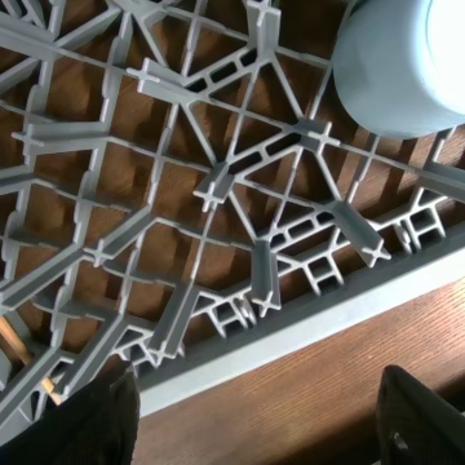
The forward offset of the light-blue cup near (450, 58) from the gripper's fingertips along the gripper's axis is 8 centimeters.
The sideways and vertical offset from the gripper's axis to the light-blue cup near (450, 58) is 7 centimeters right and 7 centimeters up.
